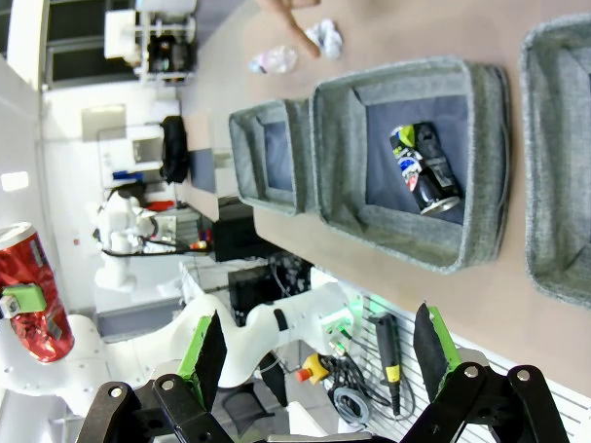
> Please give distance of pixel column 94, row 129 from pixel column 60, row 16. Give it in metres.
2.168 m
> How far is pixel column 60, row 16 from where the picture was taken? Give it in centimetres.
427.3 cm
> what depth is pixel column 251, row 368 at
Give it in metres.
0.752 m
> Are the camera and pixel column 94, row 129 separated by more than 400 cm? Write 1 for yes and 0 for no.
1
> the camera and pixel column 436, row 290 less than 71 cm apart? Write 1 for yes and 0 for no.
1
